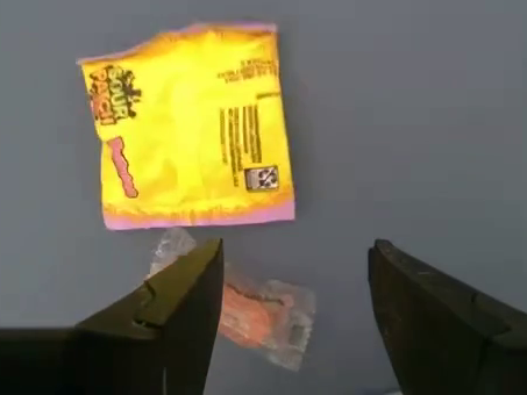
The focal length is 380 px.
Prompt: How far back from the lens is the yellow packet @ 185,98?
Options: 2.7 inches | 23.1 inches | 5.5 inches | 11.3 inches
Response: 5.5 inches

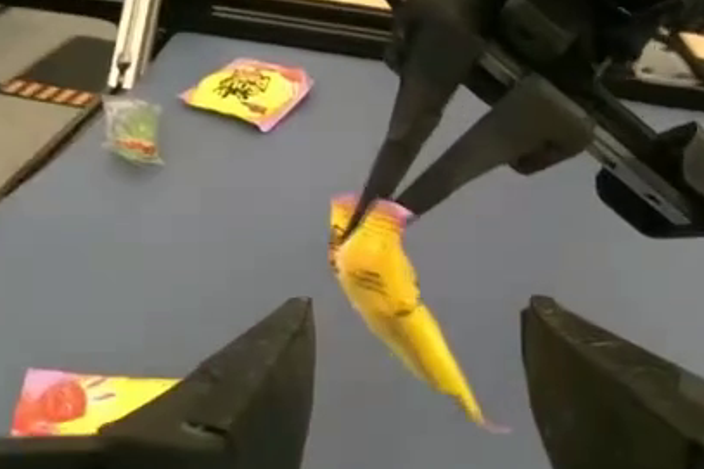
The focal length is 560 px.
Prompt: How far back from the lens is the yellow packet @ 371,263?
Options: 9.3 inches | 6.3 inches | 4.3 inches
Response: 6.3 inches

